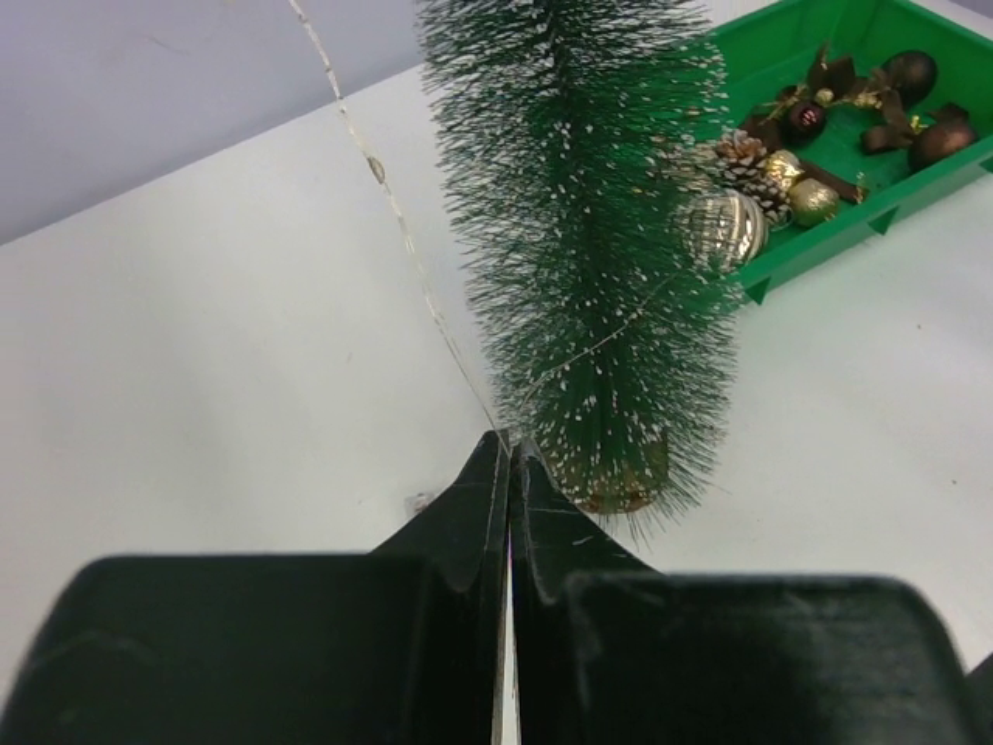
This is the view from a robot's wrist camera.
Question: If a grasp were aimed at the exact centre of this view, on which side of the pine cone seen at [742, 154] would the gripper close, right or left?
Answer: left

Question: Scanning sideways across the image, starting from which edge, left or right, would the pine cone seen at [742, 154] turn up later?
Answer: left

